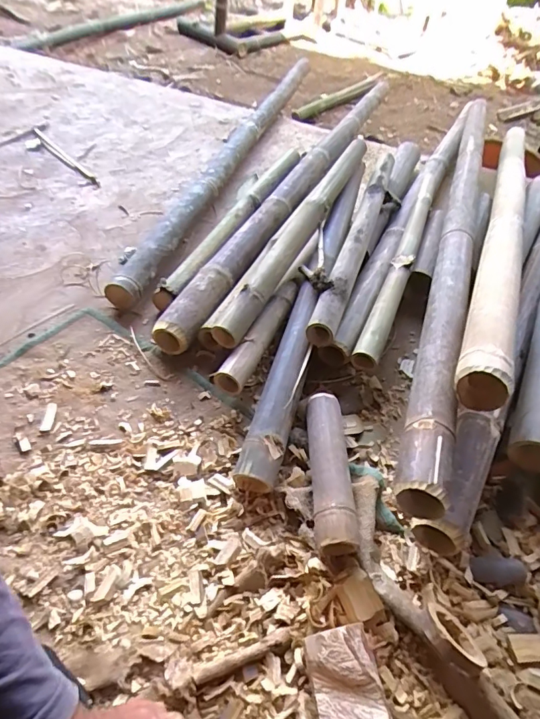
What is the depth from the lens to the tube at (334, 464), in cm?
61.8
